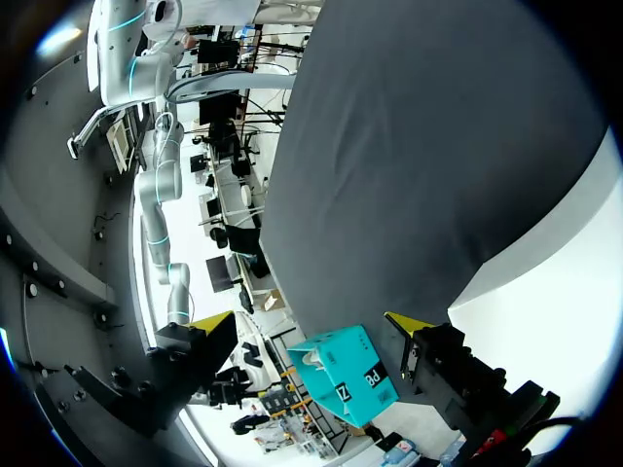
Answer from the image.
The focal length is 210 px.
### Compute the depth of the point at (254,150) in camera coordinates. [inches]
134.7 in

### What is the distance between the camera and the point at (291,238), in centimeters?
82.5 cm

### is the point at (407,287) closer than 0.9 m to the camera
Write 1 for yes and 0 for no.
1

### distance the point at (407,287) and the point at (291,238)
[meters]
0.537 m

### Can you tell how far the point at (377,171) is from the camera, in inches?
14.5 in

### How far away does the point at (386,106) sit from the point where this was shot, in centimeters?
29.5 cm

